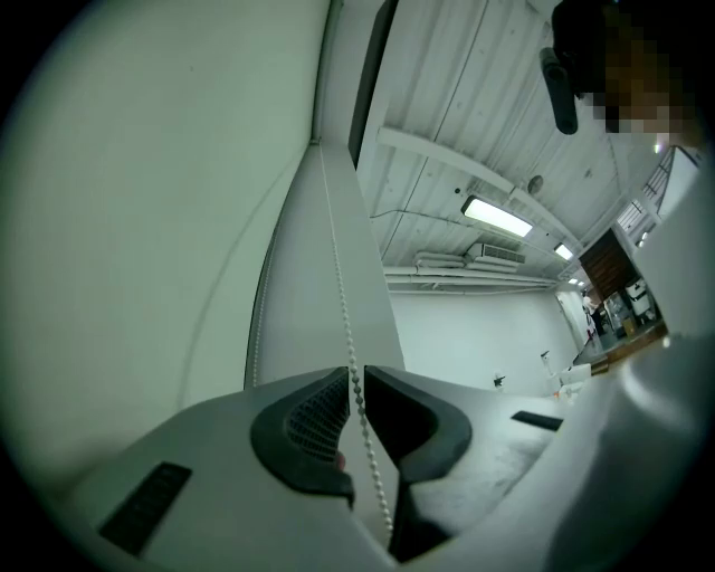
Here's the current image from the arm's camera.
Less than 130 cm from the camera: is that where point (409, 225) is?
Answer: No
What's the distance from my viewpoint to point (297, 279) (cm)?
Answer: 31.0 cm or so.
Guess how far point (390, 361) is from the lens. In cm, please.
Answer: Roughly 25.6 cm from the viewpoint.
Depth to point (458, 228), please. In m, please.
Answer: 2.177 m, roughly.
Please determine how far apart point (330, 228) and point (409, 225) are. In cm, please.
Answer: I'd say 197.1 cm.
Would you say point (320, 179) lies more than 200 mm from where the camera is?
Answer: Yes
